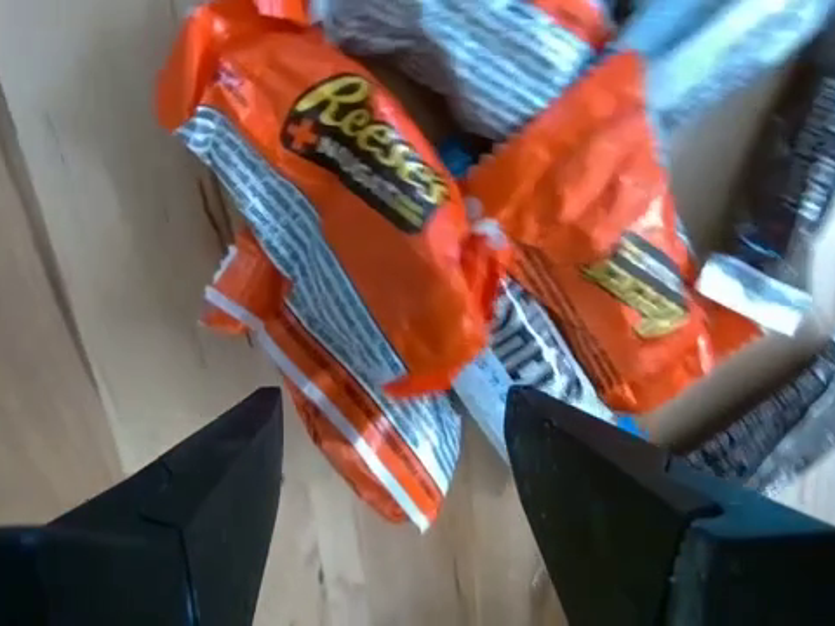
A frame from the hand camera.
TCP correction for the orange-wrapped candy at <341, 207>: Left 12mm, up 38mm.
